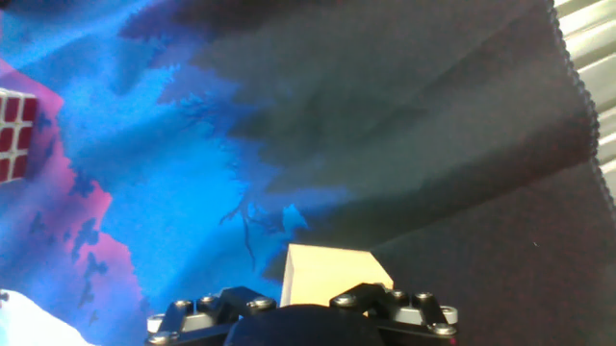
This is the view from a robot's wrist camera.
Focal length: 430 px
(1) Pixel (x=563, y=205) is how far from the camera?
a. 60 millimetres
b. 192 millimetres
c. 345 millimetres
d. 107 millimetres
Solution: c. 345 millimetres
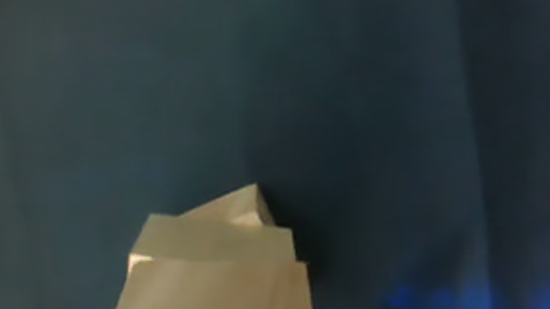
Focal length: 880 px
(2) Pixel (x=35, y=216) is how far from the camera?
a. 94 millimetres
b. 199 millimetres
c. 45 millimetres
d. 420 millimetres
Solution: d. 420 millimetres
